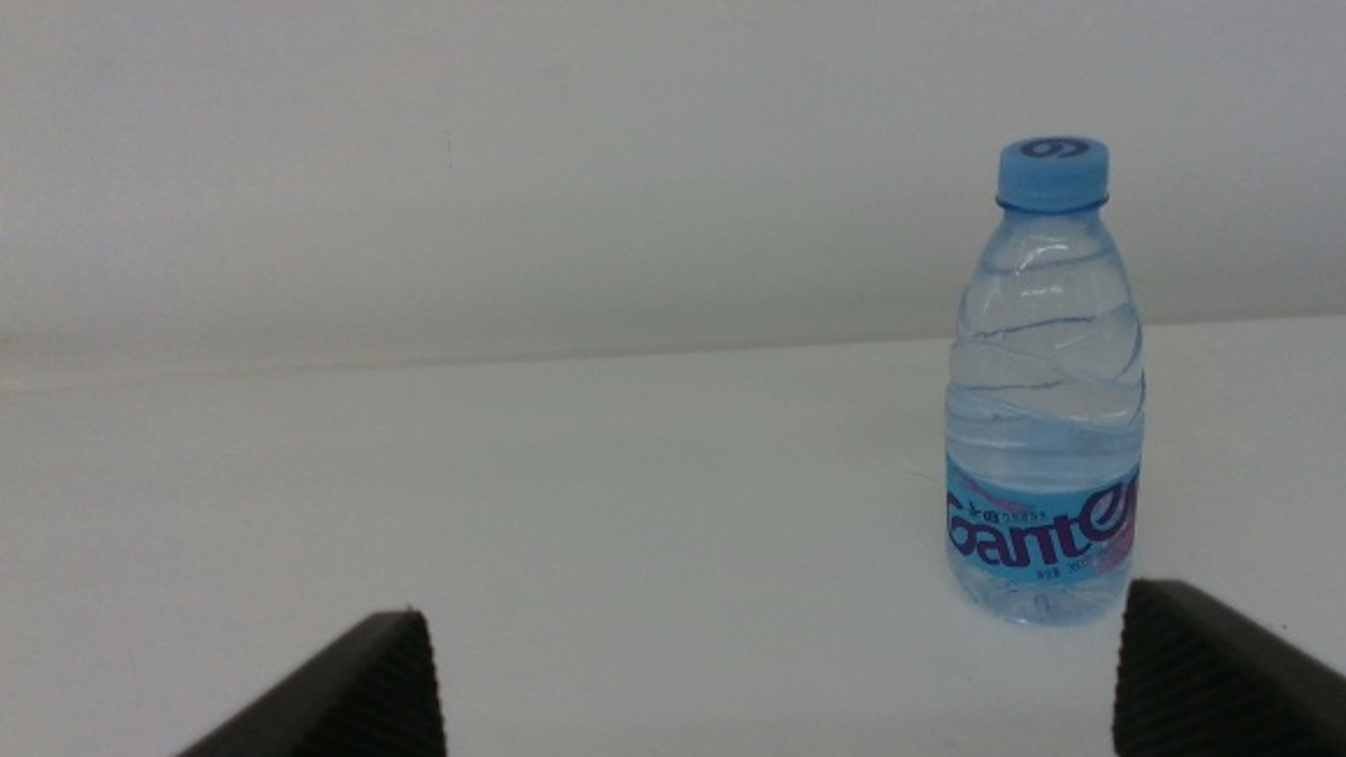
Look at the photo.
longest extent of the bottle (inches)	6
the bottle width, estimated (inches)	2
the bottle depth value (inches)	13
